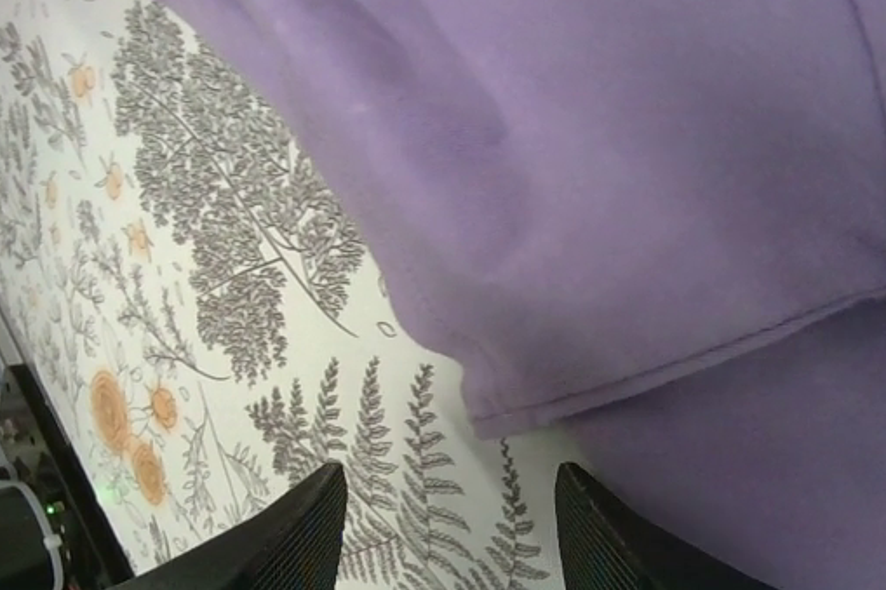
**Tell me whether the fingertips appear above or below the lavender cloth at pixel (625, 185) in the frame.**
below

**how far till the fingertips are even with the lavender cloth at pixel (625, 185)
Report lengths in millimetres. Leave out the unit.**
18

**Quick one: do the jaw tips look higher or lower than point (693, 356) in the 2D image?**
lower

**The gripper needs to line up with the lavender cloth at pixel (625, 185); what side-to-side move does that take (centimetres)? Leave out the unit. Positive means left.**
-3.0

